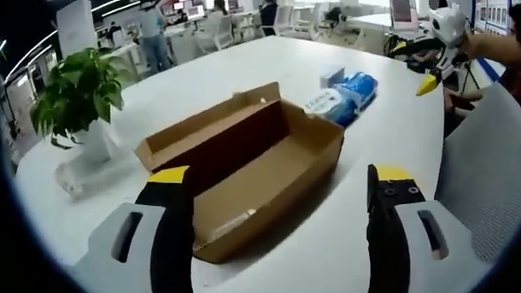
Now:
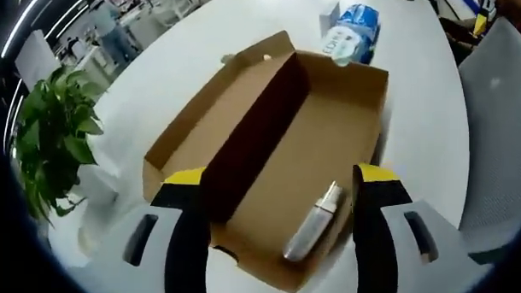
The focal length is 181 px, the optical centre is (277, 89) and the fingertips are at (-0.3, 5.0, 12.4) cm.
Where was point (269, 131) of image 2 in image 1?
[241, 152]
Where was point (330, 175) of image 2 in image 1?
[267, 194]
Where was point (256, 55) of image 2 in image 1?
[256, 97]
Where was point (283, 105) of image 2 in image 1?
[258, 137]
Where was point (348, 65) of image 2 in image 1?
[315, 118]
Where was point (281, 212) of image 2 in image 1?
[222, 209]
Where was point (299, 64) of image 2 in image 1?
[281, 111]
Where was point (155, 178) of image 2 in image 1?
[146, 157]
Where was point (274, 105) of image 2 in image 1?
[250, 134]
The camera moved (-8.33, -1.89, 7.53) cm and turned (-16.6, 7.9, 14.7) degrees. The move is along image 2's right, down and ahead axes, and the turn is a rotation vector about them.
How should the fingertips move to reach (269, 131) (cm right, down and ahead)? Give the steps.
In image 1: (241, 152)
Lens distortion: small
Corrected for the turn = (241, 152) rotated by (16.6, -7.9, -14.7) degrees = (228, 109)
Disparity in x = 228 - 269 = -41 px
Pixels from centre = 228 - 277 = -49 px
Depth = (focal length × move right - pixels from centre × move ahead) / disparity = (181 × (-8.33) - (-49) × 7.53) / (-41) = (-1507.73 - (-368.97)) / (-41) = -1138.76 / (-41) = 27.8 cm
Right of the camera ≈ -1.3 cm
Down from the camera ≈ 6.7 cm
Offset = (right, down, depth) - fingertips = (-1.3, 6.7, 27.8) - (-0.3, 5.0, 12.4) = (-1.0, 1.7, 15.4) cm
Would closing now pinch that exact spot? no
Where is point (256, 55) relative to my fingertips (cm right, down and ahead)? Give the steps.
In image 1: (256, 97)
Lens distortion: small
Corrected for the turn = (256, 97) rotated by (16.6, -7.9, -14.7) degrees = (225, 52)
Disparity in x = 225 - 256 = -31 px
Pixels from centre = 225 - 277 = -52 px
Depth = (focal length × move right - pixels from centre × move ahead) / disparity = (181 × (-8.33) - (-52) × 7.53) / (-31) = (-1507.73 - (-391.56)) / (-31) = -1116.17 / (-31) = 36.0 cm
Right of the camera = (x - centre x) × depth / focal length = (256 - 277) × 36.0 / 181 = -4.2 cm
Down from the camera = (y - centre y) × depth / focal length = (55 - 89) × 36.0 / 181 = -6.8 cm
Offset = (right, down, depth) - fingertips = (-4.2, -6.8, 36.0) - (-0.3, 5.0, 12.4) = (-3.9, -11.8, 23.6) cm
Would closing now pinch that exact spot? no
